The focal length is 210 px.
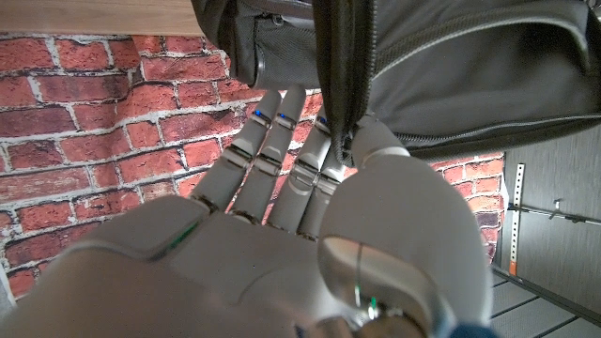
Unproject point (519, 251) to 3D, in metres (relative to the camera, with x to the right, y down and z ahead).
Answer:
(1.785, 0.573, 1.729)

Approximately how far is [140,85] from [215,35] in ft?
1.240

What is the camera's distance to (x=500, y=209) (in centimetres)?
89.8

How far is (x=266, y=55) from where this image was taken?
9.51 inches

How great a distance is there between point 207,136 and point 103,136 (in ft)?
0.905

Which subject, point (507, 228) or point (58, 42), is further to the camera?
point (507, 228)

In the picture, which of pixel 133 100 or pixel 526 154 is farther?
pixel 526 154

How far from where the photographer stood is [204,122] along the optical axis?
1.795 feet

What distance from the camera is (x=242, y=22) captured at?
20.7cm

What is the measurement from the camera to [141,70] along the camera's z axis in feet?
1.604

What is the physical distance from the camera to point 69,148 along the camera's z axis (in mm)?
530

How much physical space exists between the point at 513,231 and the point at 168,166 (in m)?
2.469

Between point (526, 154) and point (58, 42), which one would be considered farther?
point (526, 154)

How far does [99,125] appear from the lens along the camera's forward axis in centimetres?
54.6

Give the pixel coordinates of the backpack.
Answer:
(461,65)

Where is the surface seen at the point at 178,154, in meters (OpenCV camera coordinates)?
(-0.317, -0.051, 0.527)

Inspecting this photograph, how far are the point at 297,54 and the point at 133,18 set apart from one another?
436 mm

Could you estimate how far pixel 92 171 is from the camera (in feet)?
1.819
